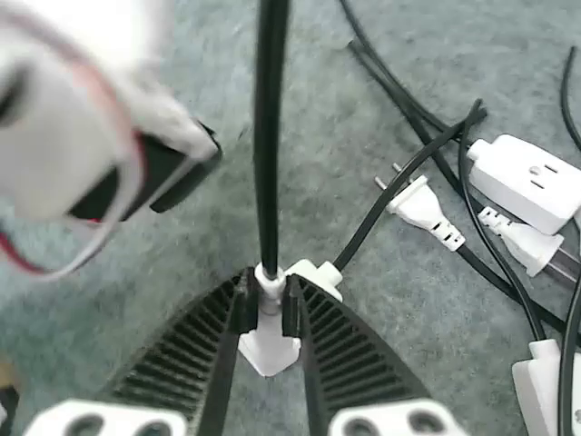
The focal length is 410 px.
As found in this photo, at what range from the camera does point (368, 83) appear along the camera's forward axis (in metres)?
0.243

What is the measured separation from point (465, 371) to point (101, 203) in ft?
0.574

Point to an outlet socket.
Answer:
[531, 182]

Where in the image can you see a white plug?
(270, 350)

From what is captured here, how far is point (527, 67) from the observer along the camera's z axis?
0.250 metres

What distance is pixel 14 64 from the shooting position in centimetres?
8.0

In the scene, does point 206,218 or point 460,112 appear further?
point 460,112

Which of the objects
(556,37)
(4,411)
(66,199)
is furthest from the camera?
(556,37)

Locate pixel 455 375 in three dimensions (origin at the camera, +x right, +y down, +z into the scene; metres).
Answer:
(0.074, 0.074, 0.195)

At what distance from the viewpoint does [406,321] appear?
0.202m

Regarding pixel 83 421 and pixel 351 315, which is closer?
pixel 83 421

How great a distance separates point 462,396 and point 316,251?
97 mm

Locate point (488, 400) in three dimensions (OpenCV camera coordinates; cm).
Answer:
(8.8, 8.5, 19.2)

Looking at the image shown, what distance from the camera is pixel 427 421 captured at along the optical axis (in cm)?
7.6

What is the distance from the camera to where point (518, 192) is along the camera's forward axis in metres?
0.200

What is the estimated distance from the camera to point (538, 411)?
0.175 metres

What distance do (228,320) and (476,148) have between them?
0.562ft

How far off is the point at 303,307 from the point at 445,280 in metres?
0.119

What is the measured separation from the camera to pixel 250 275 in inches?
4.92

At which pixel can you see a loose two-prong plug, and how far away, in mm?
[422, 210], 206 mm
